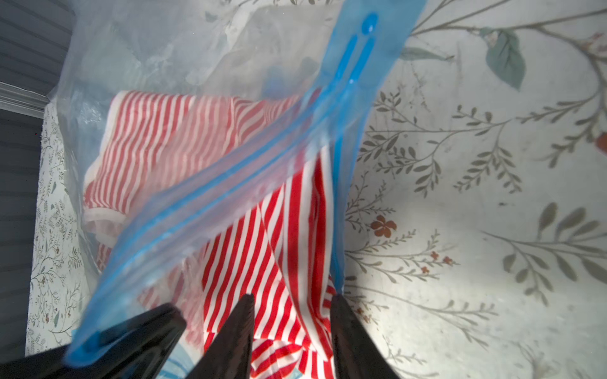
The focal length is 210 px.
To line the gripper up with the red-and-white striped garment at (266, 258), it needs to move 2.3 cm left.
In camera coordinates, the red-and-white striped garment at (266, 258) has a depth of 17.0 cm.
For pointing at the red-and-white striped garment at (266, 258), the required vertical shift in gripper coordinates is down.
